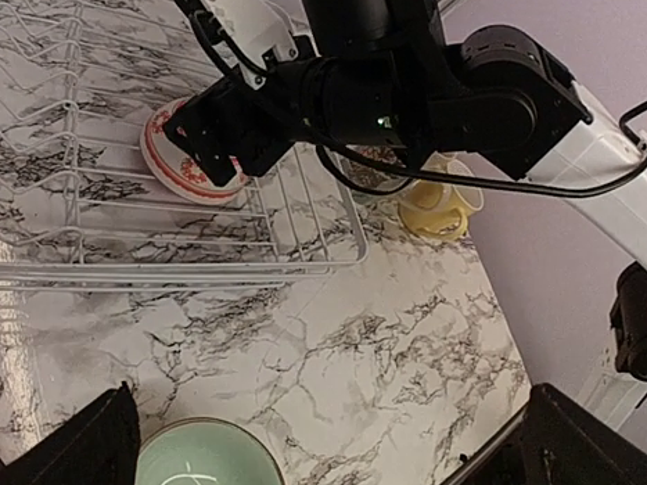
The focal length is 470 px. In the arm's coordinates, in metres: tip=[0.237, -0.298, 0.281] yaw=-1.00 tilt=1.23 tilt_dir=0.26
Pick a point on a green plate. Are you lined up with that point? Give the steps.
Green plate: at (200, 459)
Spot straight below the gripper: (73, 446)
Gap right in the image ≈ 0.080 m
Gap up in the image ≈ 0.006 m (as if seen from straight overhead; perspective puts the point's pixel below the landing spot)
Image right, in the arm's axes = (cos(yaw), sin(yaw)) = (cos(-1.00), sin(-1.00)) = (0.540, -0.841)
Image up, in the arm's axes = (-sin(yaw), cos(yaw)) = (0.841, 0.540)
Move = gap right * image right + gap up * image up = 0.080 * (0.540, -0.841) + 0.006 * (0.841, 0.540) = (0.048, -0.064) m
Target = tip + move = (0.237, -0.298) + (0.048, -0.064) = (0.285, -0.362) m
Length of the move = sqrt(0.048^2 + (-0.064)^2) = 0.080 m
Lined up (within 0.02 m)? 0.080 >= 0.02, so no
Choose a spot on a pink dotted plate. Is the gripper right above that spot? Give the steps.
Pink dotted plate: at (179, 173)
Spot straight below the gripper: (73, 446)
Gap right in the image ≈ 0.032 m
Gap up in the image ≈ 0.239 m
Image right, in the arm's axes = (cos(yaw), sin(yaw)) = (cos(-1.00), sin(-1.00)) = (0.540, -0.841)
Image up, in the arm's axes = (-sin(yaw), cos(yaw)) = (0.841, 0.540)
Move = gap right * image right + gap up * image up = 0.032 * (0.540, -0.841) + 0.239 * (0.841, 0.540) = (0.218, 0.102) m
Target = tip + move = (0.237, -0.298) + (0.218, 0.102) = (0.455, -0.196) m
Length of the move = sqrt(0.218^2 + 0.102^2) = 0.241 m
Lined up (within 0.02 m)? 0.241 >= 0.02, so no
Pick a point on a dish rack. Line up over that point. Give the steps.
Dish rack: at (25, 60)
Spot straight below the gripper: (73, 446)
Gap right in the image ≈ -0.146 m
Gap up in the image ≈ 0.313 m
Image right, in the arm's axes = (cos(yaw), sin(yaw)) = (cos(-1.00), sin(-1.00)) = (0.540, -0.841)
Image up, in the arm's axes = (-sin(yaw), cos(yaw)) = (0.841, 0.540)
Move = gap right * image right + gap up * image up = -0.146 * (0.540, -0.841) + 0.313 * (0.841, 0.540) = (0.184, 0.292) m
Target = tip + move = (0.237, -0.298) + (0.184, 0.292) = (0.421, -0.006) m
Length of the move = sqrt(0.184^2 + 0.292^2) = 0.345 m
Already lined up (within 0.02 m)? 0.345 >= 0.02, so no
